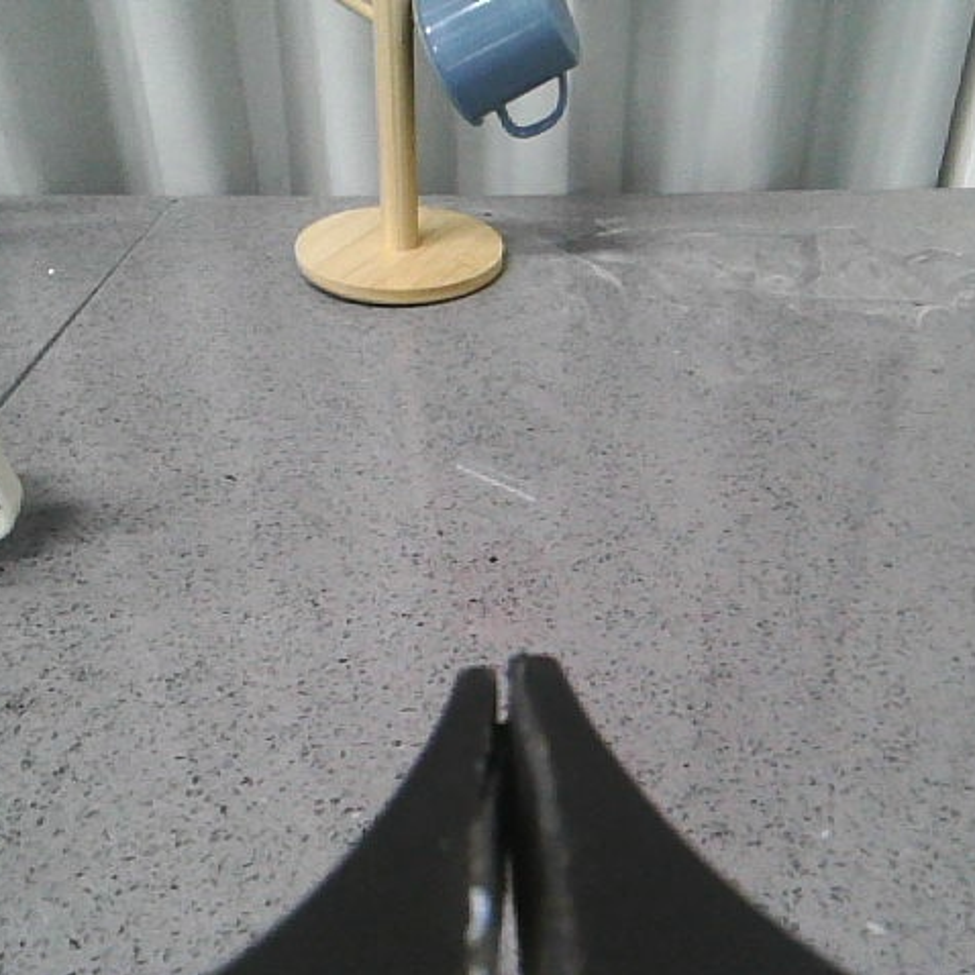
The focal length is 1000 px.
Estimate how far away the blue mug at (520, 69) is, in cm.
53.4
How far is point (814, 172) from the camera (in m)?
0.771
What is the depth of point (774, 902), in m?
0.263
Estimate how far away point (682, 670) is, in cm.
33.1
